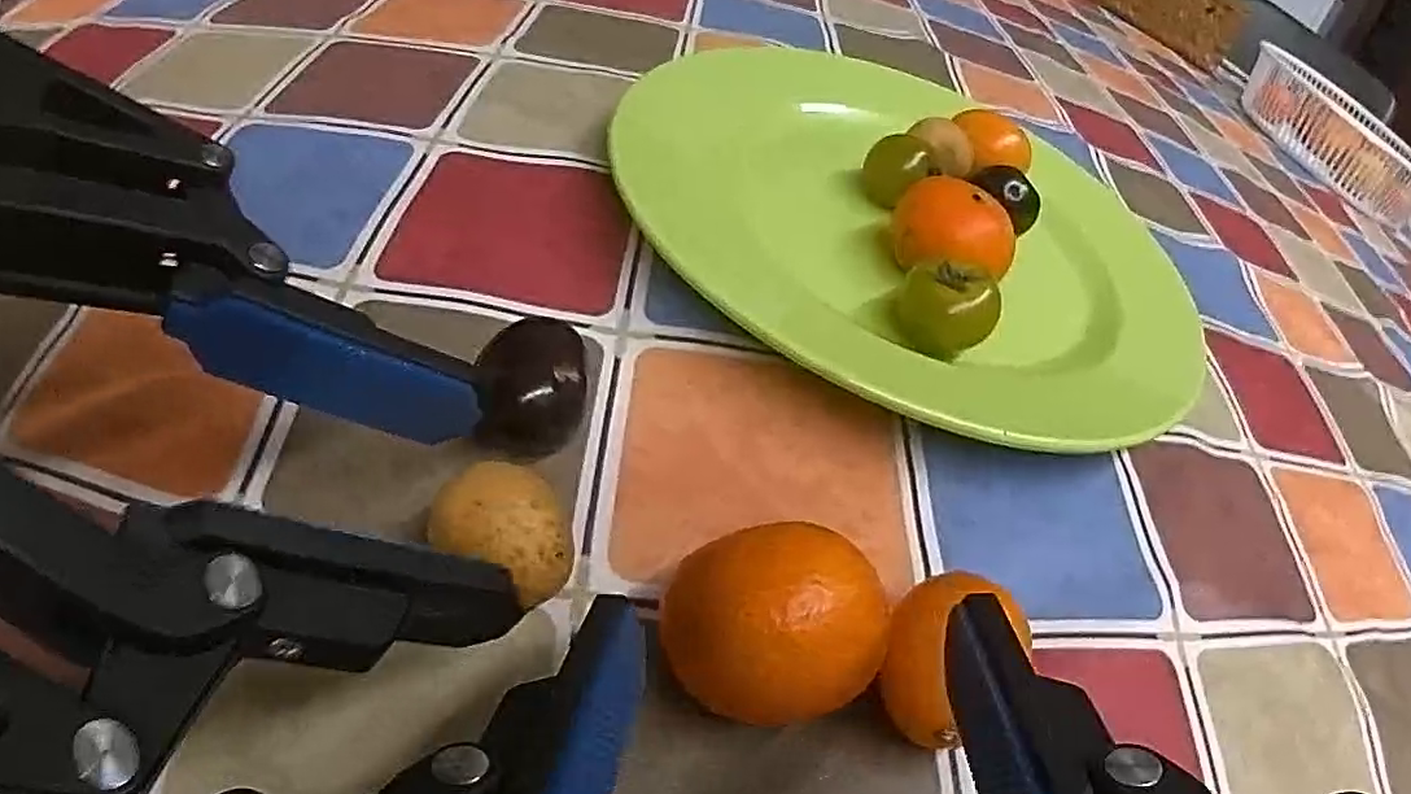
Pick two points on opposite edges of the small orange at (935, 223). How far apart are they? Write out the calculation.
Actual span ~ 3.8 cm
Opposite edges: (892, 218), (1014, 233)
Span in pixels = sqrt((1014 - 892)**2 + (233 - 218)**2) = 123 px
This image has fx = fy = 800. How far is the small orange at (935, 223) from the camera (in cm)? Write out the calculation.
Depth = focal length * actual span / span in pixels = 800 * 3.8 / 123 = 24.7 cm
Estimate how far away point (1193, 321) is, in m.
0.269
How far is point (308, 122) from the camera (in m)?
0.223
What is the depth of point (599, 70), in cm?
30.0
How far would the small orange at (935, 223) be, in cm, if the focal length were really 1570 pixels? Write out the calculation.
Depth = focal length * actual span / span in pixels = 1570 * 3.8 / 123 = 48.5 cm
